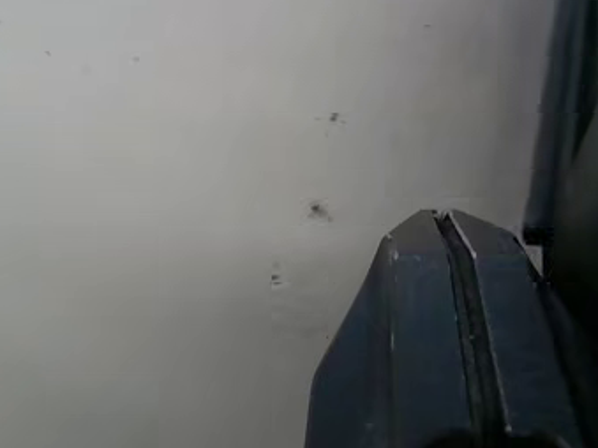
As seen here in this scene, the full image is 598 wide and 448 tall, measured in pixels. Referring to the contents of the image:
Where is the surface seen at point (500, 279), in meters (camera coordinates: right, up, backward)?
(0.021, -0.006, -0.071)

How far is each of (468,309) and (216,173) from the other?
0.077 metres

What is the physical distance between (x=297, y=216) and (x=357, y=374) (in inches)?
2.51

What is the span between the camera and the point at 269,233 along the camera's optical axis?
0.126 m

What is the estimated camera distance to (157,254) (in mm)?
127

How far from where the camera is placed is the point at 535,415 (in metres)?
0.059

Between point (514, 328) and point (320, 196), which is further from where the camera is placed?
point (320, 196)

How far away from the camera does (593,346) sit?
67mm

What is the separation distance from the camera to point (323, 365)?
7.3cm

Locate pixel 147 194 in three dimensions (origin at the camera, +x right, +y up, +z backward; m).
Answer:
(-0.028, 0.006, -0.135)

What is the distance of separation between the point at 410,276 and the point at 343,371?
1.2 centimetres

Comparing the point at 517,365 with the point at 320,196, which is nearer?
the point at 517,365

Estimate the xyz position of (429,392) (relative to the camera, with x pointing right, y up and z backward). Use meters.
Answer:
(0.011, -0.015, -0.060)

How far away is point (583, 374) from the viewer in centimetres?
6.3

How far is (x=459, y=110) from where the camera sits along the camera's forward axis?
12.8cm

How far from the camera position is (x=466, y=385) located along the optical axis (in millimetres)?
61

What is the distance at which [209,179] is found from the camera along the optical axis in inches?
5.31

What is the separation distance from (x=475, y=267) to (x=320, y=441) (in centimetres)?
2.4

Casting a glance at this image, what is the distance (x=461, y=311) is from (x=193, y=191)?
77mm

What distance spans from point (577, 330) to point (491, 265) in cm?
1.1
